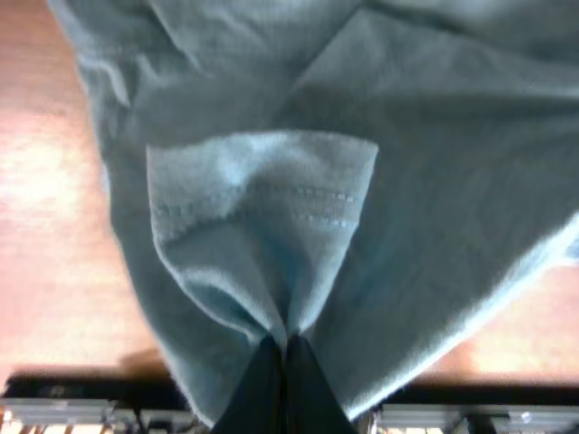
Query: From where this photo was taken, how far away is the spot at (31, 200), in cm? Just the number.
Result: 21.1
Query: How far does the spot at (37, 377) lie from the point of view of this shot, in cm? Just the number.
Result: 35.4
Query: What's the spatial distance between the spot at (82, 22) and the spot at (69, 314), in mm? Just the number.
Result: 217
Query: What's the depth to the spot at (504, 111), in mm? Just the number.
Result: 176
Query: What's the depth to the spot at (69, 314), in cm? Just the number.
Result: 28.5
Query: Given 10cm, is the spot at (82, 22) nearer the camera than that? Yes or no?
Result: No.
